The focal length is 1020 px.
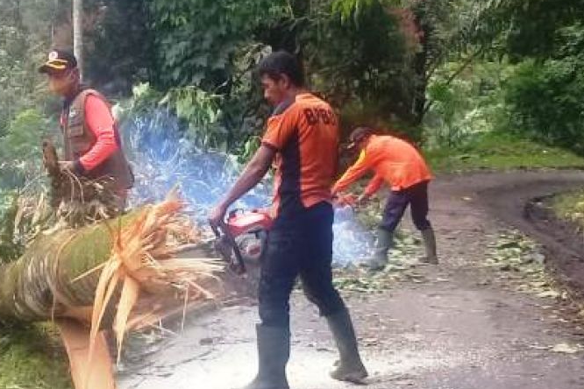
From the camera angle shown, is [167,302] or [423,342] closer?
[167,302]

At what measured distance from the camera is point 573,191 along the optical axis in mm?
17284

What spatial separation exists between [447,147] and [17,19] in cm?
1135

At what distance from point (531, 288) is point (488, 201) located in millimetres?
7327

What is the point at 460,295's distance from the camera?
856cm

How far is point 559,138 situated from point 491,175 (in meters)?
6.96

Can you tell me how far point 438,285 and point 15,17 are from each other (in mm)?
11756

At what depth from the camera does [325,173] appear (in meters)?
5.68

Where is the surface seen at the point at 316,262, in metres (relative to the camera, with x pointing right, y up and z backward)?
(0.14, -0.39, -5.78)

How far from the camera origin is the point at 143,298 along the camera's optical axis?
16.2 ft

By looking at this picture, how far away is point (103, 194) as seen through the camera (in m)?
6.06

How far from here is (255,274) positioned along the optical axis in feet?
30.4

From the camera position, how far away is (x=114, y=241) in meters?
4.71

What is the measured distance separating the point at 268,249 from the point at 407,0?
1432cm

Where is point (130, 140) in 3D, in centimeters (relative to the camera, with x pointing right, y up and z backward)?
(-211, 70, -1326)

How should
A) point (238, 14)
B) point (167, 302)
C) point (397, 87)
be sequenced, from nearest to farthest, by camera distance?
point (167, 302), point (238, 14), point (397, 87)

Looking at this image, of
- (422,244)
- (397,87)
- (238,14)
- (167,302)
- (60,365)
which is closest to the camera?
(167,302)

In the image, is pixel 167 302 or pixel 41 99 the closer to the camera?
pixel 167 302

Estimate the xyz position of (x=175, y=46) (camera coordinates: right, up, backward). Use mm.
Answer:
(-1956, 2481, -17201)

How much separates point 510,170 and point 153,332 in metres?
15.2

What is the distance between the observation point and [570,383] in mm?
5877

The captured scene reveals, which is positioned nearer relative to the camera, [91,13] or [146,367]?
[146,367]

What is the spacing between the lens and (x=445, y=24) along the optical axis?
21.7 m
